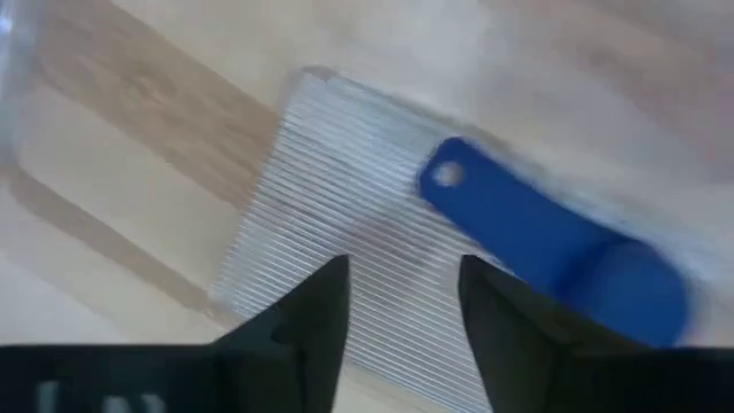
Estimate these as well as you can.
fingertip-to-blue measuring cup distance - 0.082 m.
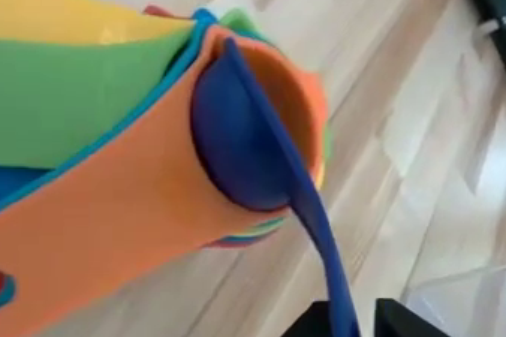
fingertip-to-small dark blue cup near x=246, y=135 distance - 0.061 m.
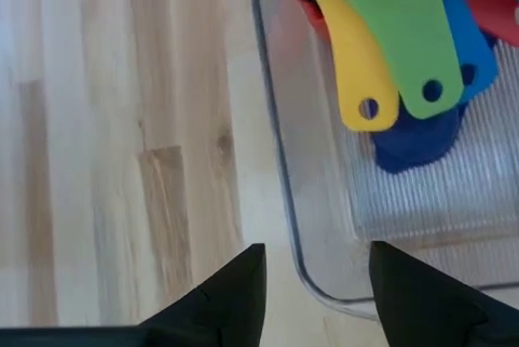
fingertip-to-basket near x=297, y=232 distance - 0.135 m.
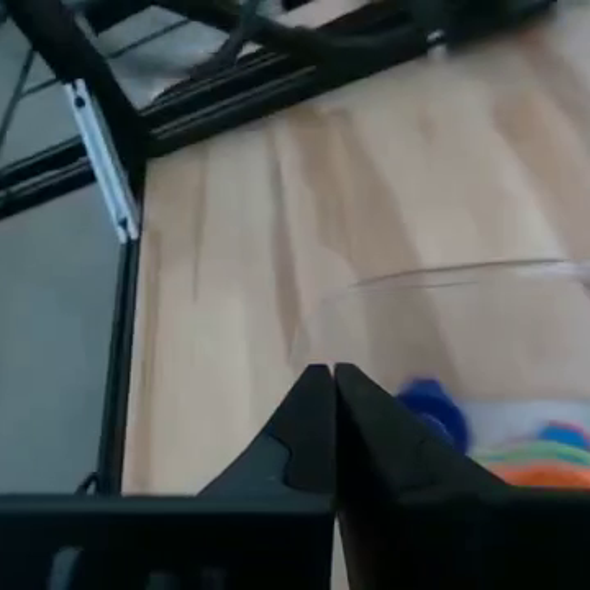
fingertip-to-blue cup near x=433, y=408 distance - 0.203 m.
